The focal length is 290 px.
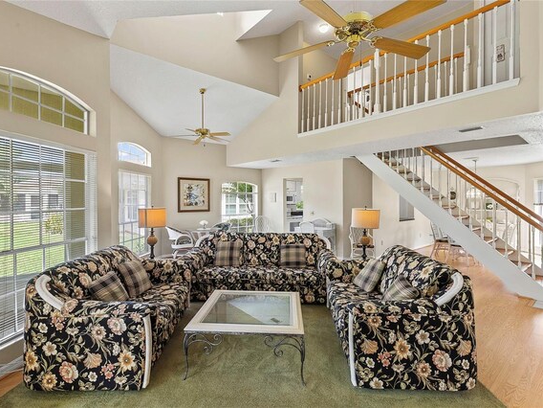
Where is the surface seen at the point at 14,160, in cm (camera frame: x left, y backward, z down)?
(221, -248, -37)

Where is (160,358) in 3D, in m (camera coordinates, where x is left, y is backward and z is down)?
(0.98, -2.55, 1.36)

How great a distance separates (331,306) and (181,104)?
15.3ft

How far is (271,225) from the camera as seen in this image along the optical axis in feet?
27.6

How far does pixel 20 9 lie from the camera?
2522 mm

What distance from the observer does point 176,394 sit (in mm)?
2089

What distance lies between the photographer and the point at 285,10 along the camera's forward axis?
5212 millimetres

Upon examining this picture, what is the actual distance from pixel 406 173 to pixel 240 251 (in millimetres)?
3172

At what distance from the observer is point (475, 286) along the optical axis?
4.74 metres

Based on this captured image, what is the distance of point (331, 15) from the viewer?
2.27 m

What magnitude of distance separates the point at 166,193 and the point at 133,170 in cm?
118

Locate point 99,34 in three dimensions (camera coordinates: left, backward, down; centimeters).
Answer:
(198, -333, -196)

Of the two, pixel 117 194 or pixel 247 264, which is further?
pixel 117 194

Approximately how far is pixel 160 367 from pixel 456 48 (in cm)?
724

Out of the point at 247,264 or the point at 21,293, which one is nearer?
the point at 21,293

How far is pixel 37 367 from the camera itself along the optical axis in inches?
81.2

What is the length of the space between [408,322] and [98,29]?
168 inches

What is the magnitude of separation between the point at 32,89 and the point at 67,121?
1.34 ft

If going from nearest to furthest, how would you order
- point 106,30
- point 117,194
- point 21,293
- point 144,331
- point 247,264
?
point 144,331 → point 21,293 → point 106,30 → point 247,264 → point 117,194

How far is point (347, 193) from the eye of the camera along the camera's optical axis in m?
6.60

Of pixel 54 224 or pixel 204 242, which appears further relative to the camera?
pixel 204 242

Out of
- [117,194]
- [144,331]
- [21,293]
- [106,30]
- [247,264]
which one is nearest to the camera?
[144,331]

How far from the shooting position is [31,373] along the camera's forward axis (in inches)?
81.4
